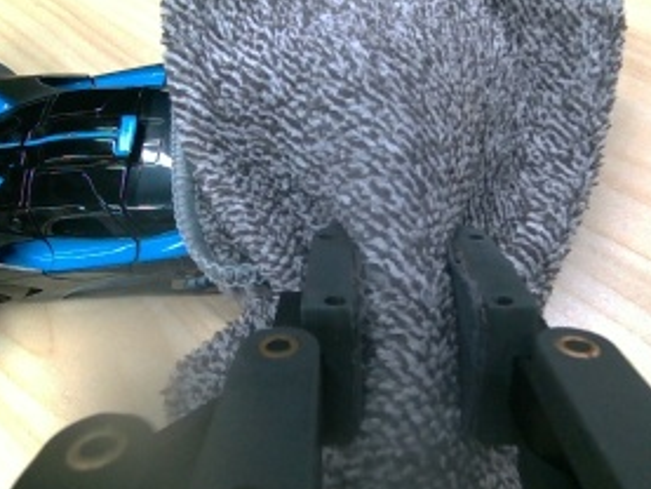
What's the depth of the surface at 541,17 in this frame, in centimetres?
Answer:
11 centimetres
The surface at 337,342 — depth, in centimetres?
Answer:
7 centimetres
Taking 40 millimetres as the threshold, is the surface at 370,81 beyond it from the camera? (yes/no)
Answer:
yes
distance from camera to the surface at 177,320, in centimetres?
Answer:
14 centimetres
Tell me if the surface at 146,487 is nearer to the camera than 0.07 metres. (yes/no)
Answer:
yes
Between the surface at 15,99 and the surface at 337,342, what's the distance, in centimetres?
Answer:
13 centimetres
